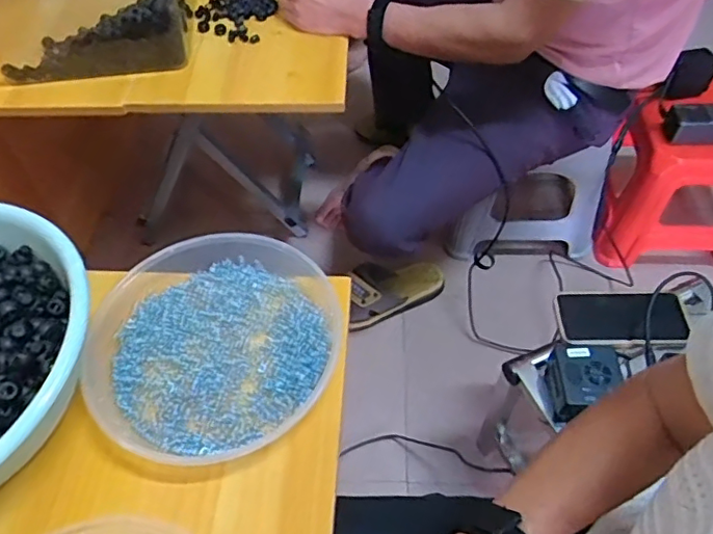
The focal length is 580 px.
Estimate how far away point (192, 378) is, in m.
0.517
